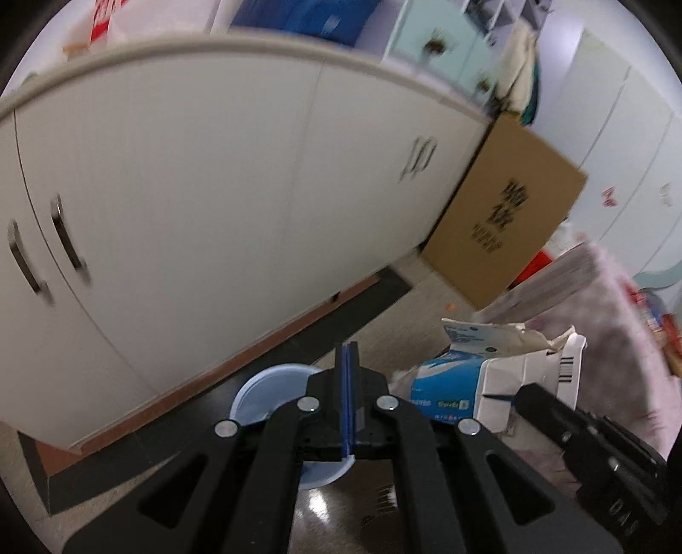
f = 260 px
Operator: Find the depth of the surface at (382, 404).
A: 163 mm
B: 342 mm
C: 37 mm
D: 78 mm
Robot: D: 78 mm
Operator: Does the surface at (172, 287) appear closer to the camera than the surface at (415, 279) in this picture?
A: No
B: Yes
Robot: B: Yes
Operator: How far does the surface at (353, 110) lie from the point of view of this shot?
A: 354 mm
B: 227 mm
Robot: A: 354 mm
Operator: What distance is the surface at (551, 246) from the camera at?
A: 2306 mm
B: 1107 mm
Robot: B: 1107 mm
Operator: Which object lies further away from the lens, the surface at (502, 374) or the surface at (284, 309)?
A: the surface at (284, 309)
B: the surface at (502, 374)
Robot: A: the surface at (284, 309)
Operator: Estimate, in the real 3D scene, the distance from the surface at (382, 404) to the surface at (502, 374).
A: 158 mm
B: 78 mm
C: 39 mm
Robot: B: 78 mm
